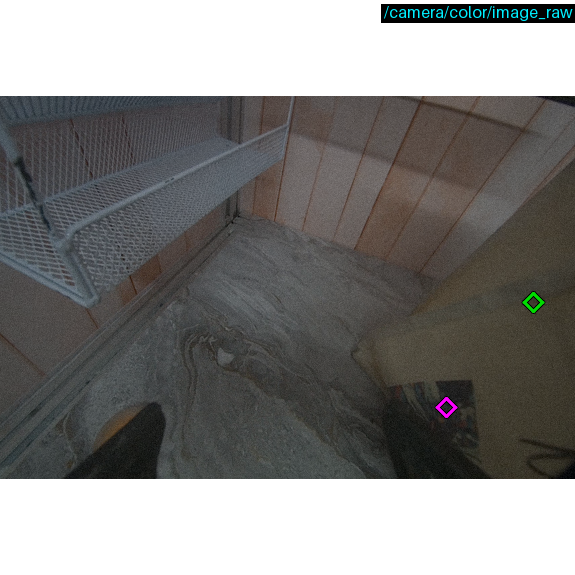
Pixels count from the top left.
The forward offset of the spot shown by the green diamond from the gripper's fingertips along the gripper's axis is 0.047 m.
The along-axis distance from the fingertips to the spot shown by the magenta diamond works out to 0.038 m.
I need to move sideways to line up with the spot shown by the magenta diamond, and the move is 0.117 m right.
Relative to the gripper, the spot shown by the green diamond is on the right.
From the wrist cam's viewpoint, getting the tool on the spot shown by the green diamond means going up.
